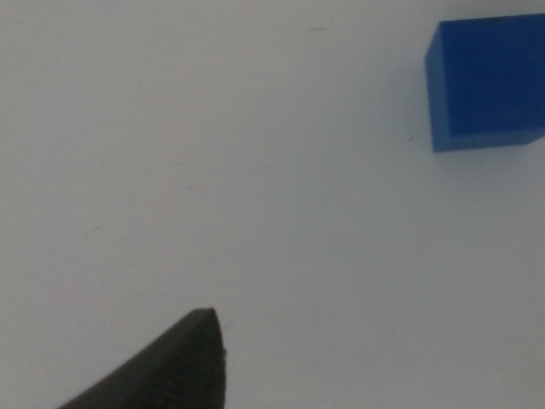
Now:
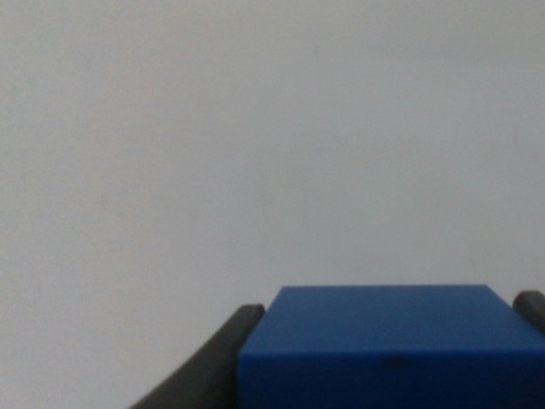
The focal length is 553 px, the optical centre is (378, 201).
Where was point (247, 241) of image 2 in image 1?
[371, 317]
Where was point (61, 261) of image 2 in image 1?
hidden
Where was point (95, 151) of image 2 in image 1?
[211, 253]
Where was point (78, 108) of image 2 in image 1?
[188, 213]
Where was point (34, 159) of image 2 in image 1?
[150, 271]
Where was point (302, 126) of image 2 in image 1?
[406, 197]
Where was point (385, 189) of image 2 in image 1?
[494, 244]
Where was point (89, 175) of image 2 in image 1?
[208, 278]
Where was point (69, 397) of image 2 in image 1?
out of view
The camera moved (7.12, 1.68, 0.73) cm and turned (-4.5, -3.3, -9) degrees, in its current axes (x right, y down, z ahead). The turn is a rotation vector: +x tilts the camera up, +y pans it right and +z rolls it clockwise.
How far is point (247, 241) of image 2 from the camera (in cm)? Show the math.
In image 1: (371, 317)
Lens distortion: small
With the camera's turn undone = (371, 317) rotated by (4.5, 3.3, 9) degrees = (388, 272)
Parallax in x = 388 - 247 = 141 px
Pixels from centre = 388 - 378 = 10 px
Depth = (focal length * move right - pixels from centre * move ahead) / parallax = (553 * 7.12 - 10 * 0.73) / 141 = (3937.36 - 7.3) / 141 = 3930.06 / 141 = 27.9 cm
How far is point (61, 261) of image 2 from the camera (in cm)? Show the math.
In image 1: hidden, so can't triangulate
Depth: about 27.8 cm
